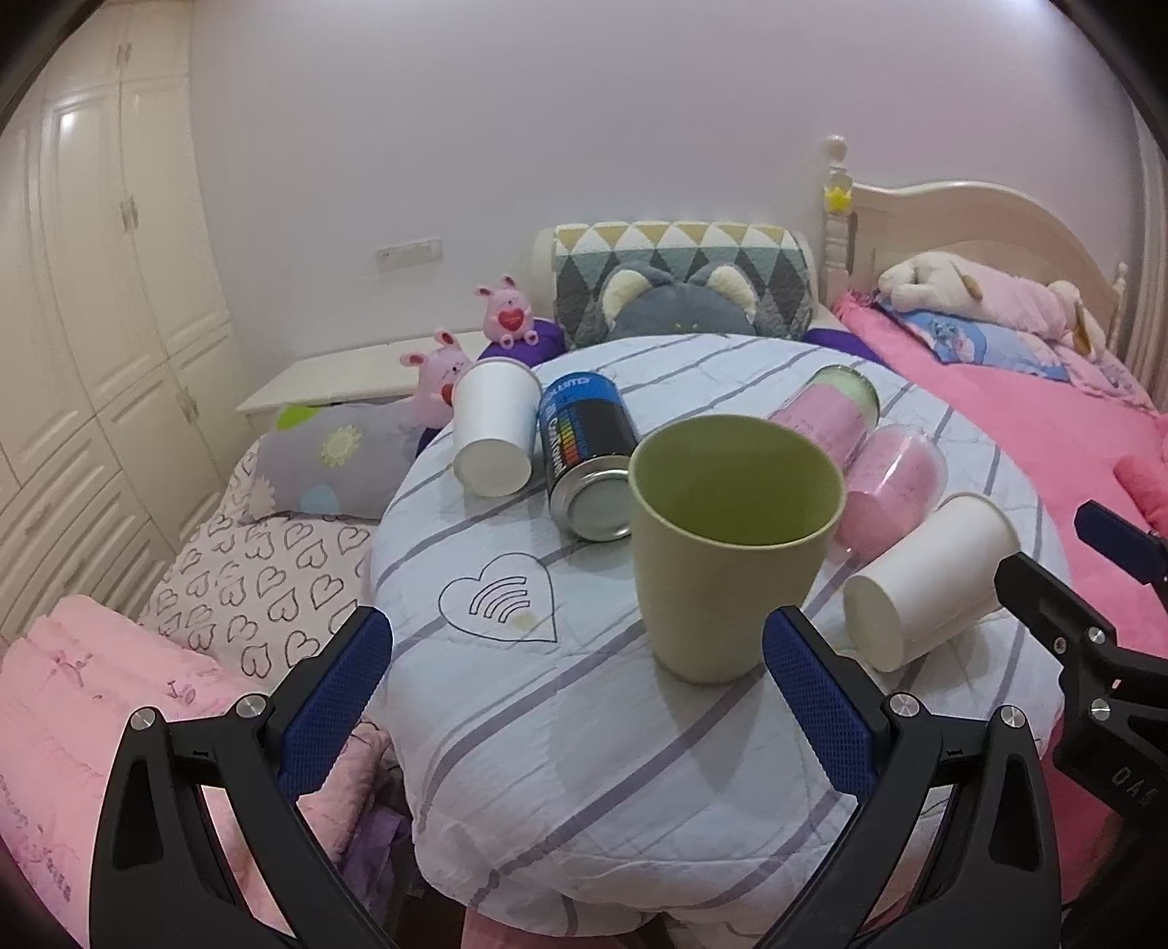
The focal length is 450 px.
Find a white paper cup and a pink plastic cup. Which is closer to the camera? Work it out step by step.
White paper cup: at (496, 393), depth ≈ 31.0 cm
Pink plastic cup: at (898, 476), depth ≈ 20.7 cm
Compare the depths: 20.7 < 31.0
Closer to the camera: pink plastic cup
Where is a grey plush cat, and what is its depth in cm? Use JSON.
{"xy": [642, 301], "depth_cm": 95.1}
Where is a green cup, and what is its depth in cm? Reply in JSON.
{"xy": [736, 502], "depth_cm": 18.8}
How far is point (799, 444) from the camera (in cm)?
16.1
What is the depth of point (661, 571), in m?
0.144
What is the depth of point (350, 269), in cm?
128.8
